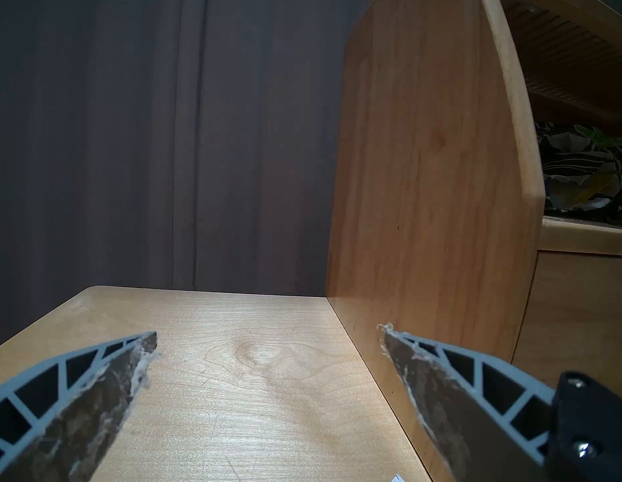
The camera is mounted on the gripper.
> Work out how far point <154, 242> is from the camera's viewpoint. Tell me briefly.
Along the camera's viewing axis, point <154, 242> is 36.1 in out.
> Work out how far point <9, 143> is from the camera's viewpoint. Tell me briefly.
Along the camera's viewing axis, point <9, 143> is 31.1 in out.
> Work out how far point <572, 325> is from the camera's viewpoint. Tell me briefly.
Along the camera's viewing axis, point <572, 325> is 6.5 in out.
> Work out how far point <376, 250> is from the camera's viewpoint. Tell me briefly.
Along the camera's viewing axis, point <376, 250> is 12.8 in out.
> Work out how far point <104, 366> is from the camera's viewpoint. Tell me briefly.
Along the camera's viewing axis, point <104, 366> is 3.1 in out.
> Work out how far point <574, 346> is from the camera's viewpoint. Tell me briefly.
Along the camera's viewing axis, point <574, 346> is 6.6 in out.
